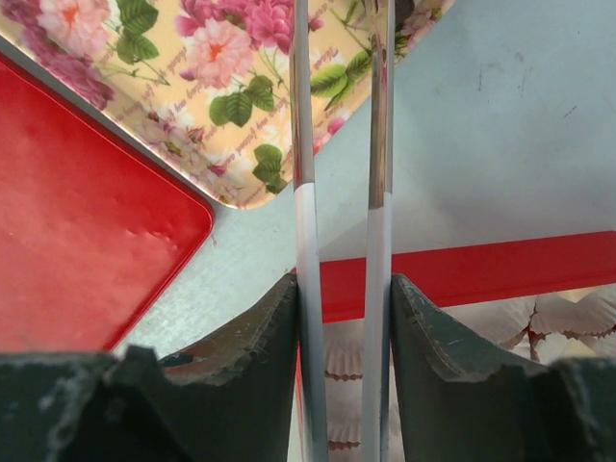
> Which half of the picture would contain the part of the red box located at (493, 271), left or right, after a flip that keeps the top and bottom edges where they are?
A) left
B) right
A
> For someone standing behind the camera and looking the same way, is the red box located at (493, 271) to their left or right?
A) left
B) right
B
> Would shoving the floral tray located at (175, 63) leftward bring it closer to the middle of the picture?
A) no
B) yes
A
